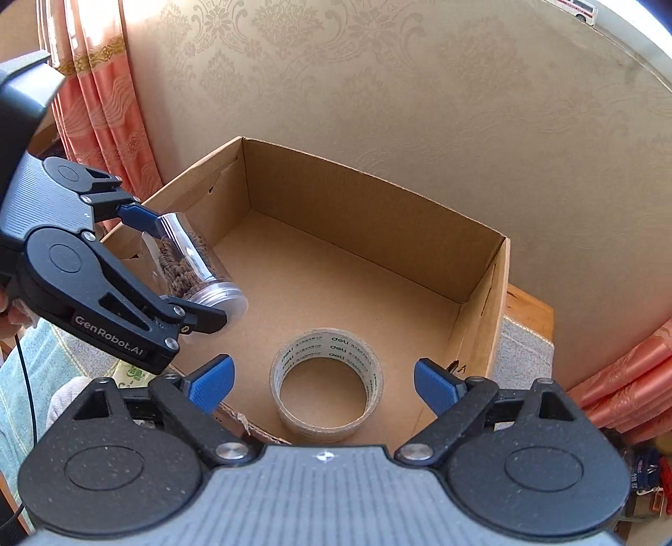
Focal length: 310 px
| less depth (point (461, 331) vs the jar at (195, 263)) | The jar at (195, 263). |
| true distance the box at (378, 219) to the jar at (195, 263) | 176 mm. |
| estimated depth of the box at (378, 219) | 293 mm. |
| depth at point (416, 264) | 309 mm. |
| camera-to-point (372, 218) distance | 297 mm. |
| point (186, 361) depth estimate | 263 mm. |
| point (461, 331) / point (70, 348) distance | 407 mm. |
